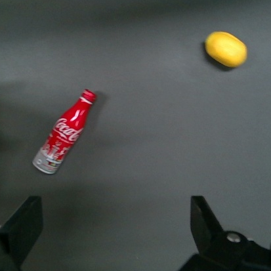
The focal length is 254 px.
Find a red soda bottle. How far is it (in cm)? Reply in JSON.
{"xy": [64, 133], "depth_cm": 50.8}
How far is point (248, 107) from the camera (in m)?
0.52
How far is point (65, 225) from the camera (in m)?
0.56
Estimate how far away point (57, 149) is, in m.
0.51
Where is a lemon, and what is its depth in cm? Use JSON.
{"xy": [226, 48], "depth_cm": 47.8}
